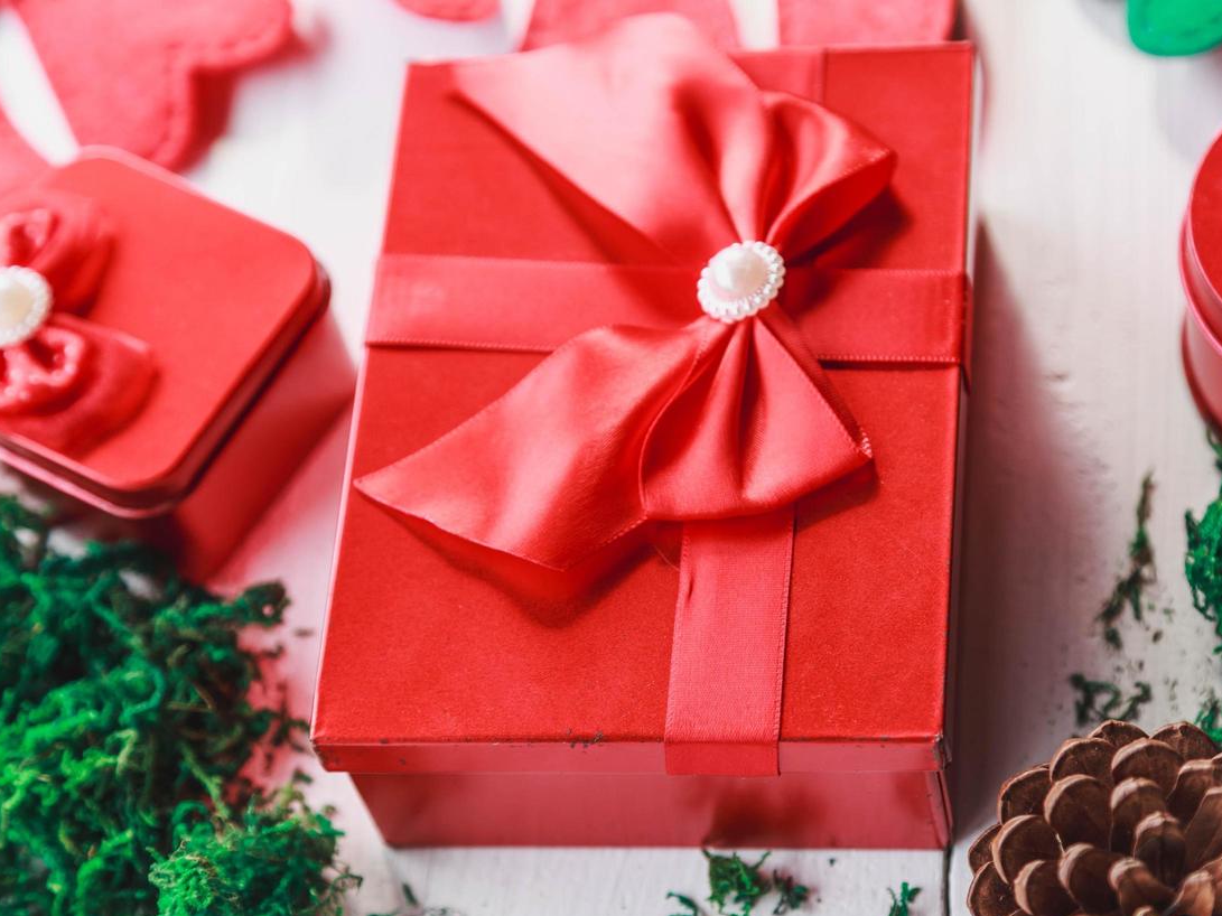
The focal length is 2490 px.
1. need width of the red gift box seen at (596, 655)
4.9 inches
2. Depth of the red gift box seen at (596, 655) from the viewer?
19.4 inches
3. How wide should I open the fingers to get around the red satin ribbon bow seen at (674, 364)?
4.6 inches
